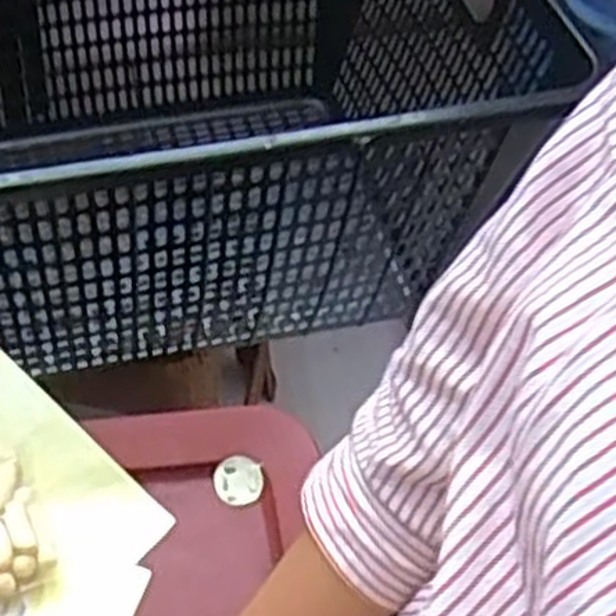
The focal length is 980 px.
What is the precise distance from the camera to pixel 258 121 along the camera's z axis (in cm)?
108.9

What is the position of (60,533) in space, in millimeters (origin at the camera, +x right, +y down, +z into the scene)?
(-146, 132, 581)

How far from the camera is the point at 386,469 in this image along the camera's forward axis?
420mm

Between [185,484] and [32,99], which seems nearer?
[185,484]

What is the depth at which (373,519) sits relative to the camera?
16.97 inches

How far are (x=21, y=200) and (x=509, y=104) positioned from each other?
1.035ft

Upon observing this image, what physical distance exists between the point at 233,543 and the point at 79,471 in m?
0.10

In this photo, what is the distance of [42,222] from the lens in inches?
24.32

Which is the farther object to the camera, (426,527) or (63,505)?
(63,505)

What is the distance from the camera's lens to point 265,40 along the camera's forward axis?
3.424 feet

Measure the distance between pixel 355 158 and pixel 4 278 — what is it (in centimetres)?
25.5

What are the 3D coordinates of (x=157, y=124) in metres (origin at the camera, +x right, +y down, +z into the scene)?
(-0.165, -0.203, 1.062)

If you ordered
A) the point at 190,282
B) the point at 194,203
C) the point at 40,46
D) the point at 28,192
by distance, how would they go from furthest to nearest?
1. the point at 40,46
2. the point at 190,282
3. the point at 194,203
4. the point at 28,192

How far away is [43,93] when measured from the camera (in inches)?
39.56

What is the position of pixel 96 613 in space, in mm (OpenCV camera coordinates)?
(-121, 173, 570)

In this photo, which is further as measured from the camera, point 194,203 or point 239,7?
point 239,7

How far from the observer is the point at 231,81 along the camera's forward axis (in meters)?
1.06

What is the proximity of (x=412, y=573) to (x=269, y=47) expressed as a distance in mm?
736

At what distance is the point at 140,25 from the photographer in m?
0.99

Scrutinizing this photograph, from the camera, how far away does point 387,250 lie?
0.78 meters

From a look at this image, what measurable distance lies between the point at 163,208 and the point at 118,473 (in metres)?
0.17

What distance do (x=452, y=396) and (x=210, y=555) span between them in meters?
0.26

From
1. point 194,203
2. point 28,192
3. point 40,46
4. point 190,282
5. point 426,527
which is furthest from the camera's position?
point 40,46
